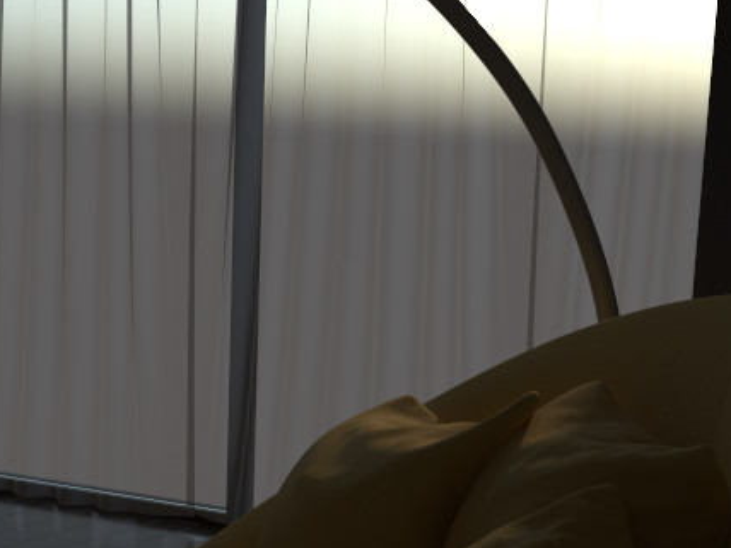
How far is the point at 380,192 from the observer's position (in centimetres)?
429

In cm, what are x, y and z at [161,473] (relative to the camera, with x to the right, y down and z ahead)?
(-62, 62, 468)

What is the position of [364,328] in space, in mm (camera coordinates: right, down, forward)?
(0, 159, 4356)

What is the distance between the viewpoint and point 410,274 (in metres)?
4.26

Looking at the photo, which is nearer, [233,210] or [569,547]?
[569,547]

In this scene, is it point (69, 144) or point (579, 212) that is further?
point (69, 144)

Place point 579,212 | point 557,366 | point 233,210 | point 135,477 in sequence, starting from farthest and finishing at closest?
1. point 135,477
2. point 233,210
3. point 579,212
4. point 557,366

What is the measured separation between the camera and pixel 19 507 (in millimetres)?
4821

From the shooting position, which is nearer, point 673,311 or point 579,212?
point 673,311

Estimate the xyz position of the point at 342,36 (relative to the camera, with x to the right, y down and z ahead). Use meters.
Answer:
(-0.06, -0.67, 4.32)

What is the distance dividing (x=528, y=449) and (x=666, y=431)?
302mm

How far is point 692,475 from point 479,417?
2.85ft

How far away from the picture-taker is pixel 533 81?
403 centimetres

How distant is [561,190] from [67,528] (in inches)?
91.1

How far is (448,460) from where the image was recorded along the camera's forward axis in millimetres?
2117

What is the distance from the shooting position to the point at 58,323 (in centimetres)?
487

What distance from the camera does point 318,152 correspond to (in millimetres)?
4337

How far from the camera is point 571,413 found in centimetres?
217

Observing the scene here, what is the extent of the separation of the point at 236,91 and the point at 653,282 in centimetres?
133

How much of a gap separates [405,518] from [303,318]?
7.57 ft

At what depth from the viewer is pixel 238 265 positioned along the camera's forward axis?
176 inches

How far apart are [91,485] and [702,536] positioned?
329 cm

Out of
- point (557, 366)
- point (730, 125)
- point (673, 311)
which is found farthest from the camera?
point (730, 125)
